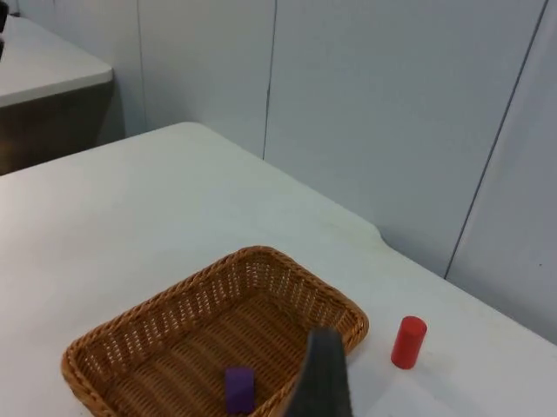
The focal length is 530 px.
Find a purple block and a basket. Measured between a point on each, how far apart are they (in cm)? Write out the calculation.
Purple block: at (239, 387), depth: about 55.3 cm
Basket: at (157, 322), depth: about 60.8 cm
Gap in the image plane: about 11.3 cm
Depth gap = 60.8 - 55.3 = 5.5 cm
Distance = sqrt(gap in the image plane^2 + depth gap^2) = sqrt(11.3^2 + 5.5^2) = 12.6 cm
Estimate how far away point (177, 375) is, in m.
0.588
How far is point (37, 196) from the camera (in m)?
0.854
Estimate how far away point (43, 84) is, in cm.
121.3
